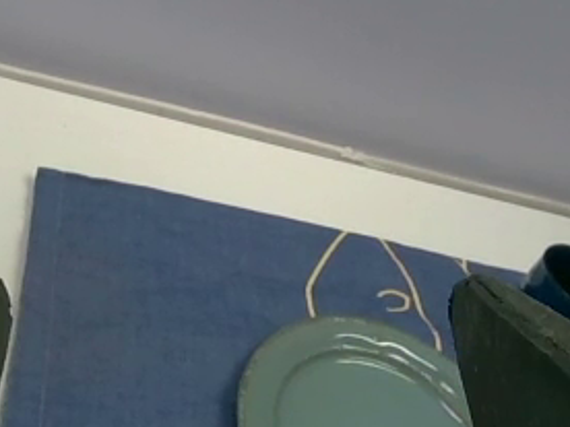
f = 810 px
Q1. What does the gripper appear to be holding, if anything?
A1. Nothing that can be seen

Q2. Tell me by how much the spot at pixel 112,60 is farther from the camera than the spot at pixel 50,405. Answer in cm. Roughly is fine. Digits only.
A2. 27

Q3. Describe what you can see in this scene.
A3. A blue cloth with pale yellow line drawings lies on a white surface, with a grey-green plate resting on it. A dark blue cup or mug is partly visible at the right edge, behind a dark gripper finger. Beyond the edge of the white surface is a plain grey area.

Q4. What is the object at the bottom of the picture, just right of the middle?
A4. It is a round, grey-green plate with a shiny rim, partly cut off by the edge of the picture.

